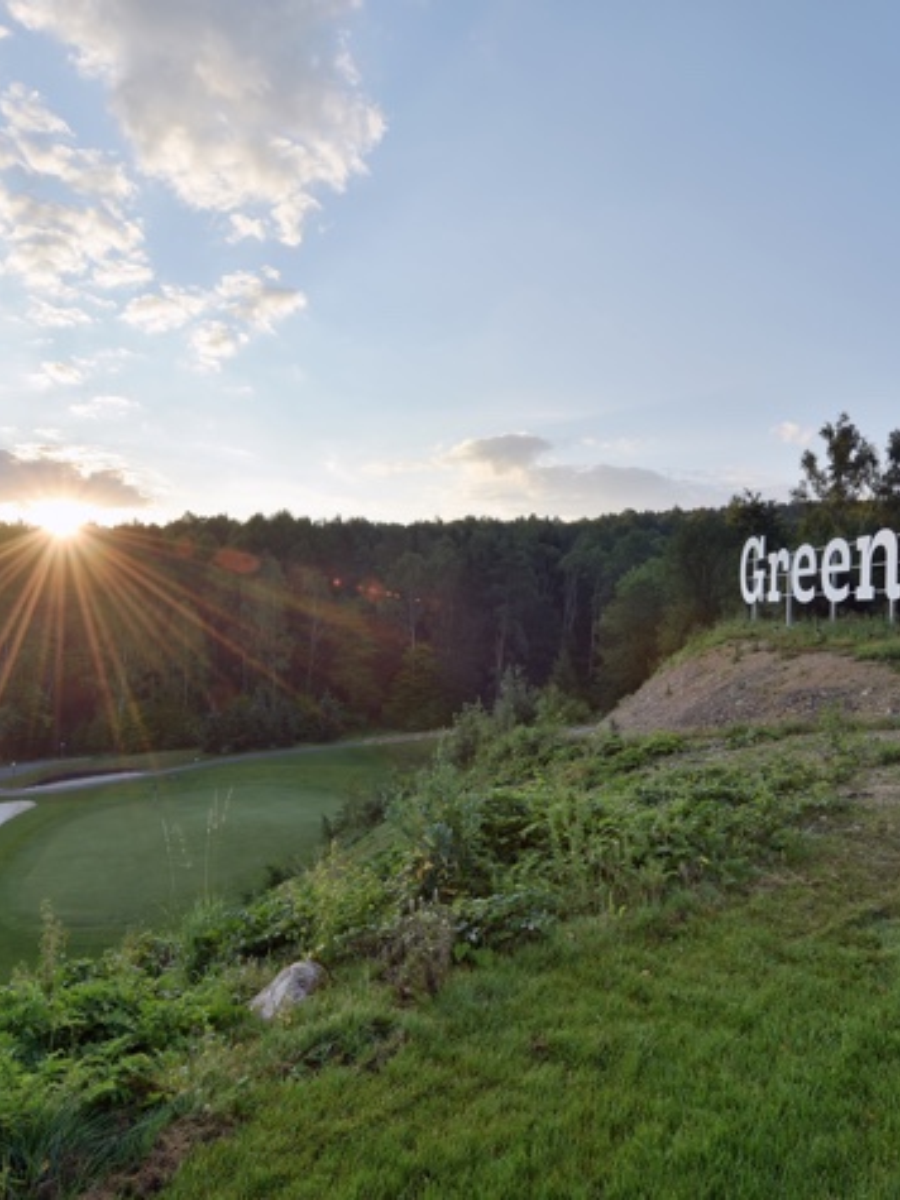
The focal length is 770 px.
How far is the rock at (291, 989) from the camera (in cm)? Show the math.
Opposite edges: (255, 1015), (319, 963)
Real size ≈ 38.9 cm
Size in the image = √((319 - 255)² + (1015 - 963)²) = 82 px
Distance from the camera = focal length × real size / size in the image = 770 × 38.9 / 82 = 365.3 cm
